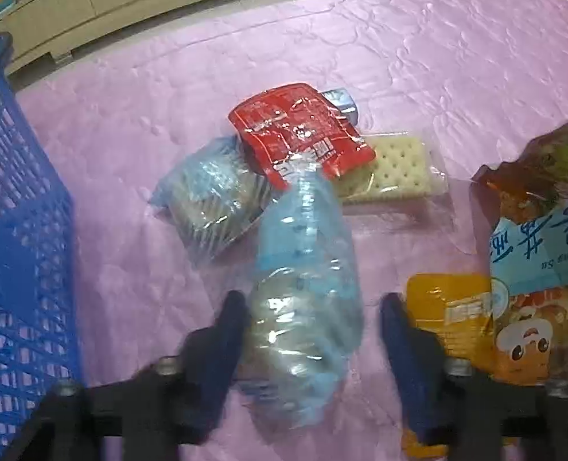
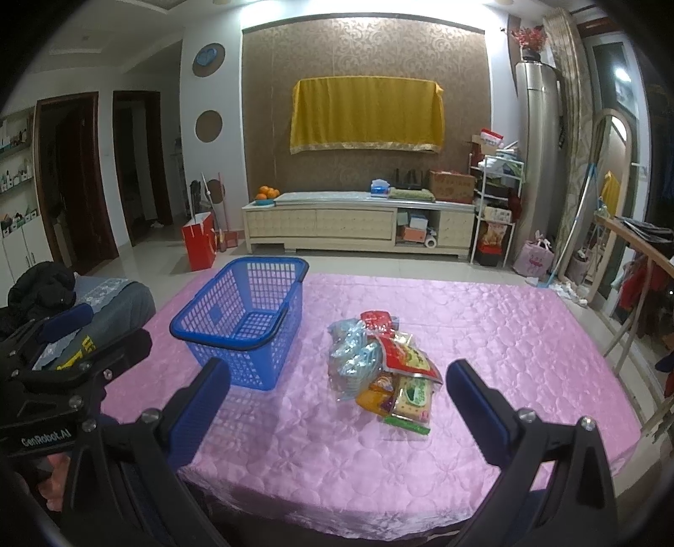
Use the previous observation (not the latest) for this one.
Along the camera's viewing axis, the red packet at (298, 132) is 7.4 inches out.
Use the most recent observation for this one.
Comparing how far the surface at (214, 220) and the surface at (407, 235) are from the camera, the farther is the surface at (214, 220).
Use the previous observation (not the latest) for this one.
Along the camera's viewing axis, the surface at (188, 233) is 7.0 inches out.
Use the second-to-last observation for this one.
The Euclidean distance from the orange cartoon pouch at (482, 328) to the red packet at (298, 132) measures 5.5 inches.
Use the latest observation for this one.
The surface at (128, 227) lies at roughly 90.2 inches from the camera.
